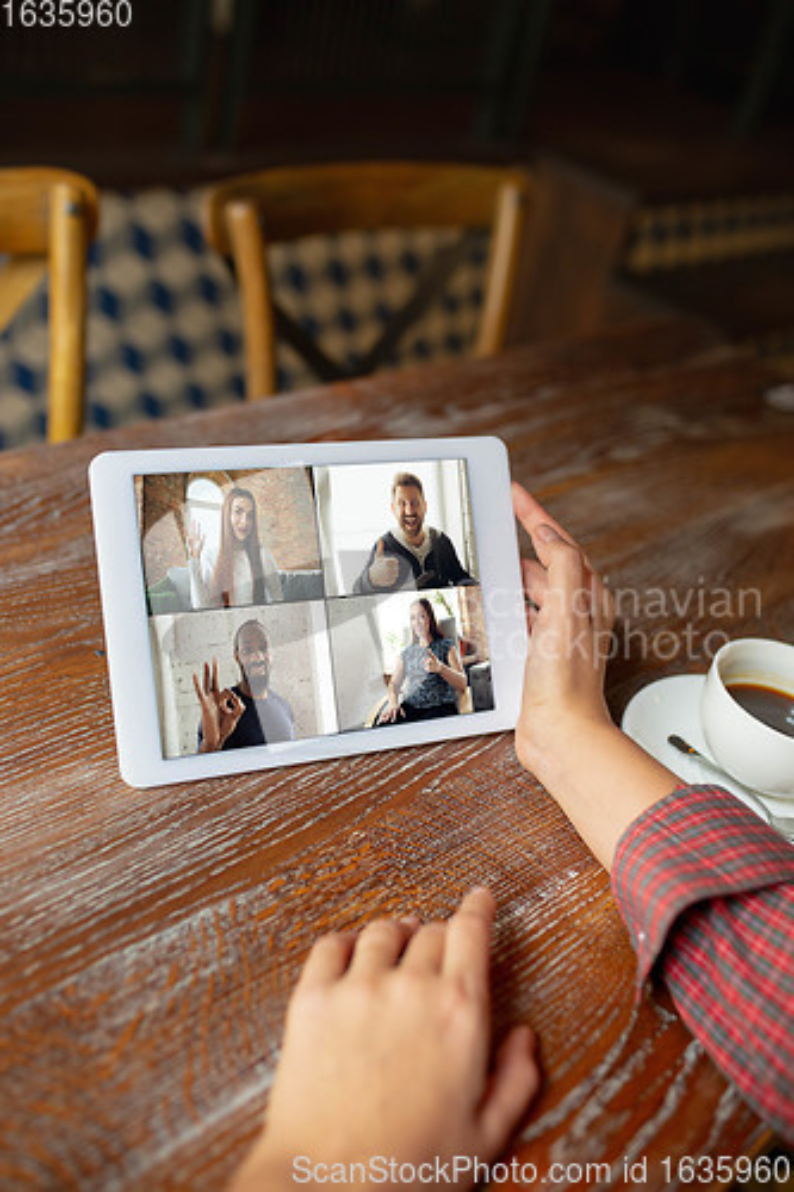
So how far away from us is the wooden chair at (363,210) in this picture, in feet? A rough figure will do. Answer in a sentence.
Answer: The depth is 5 feet.
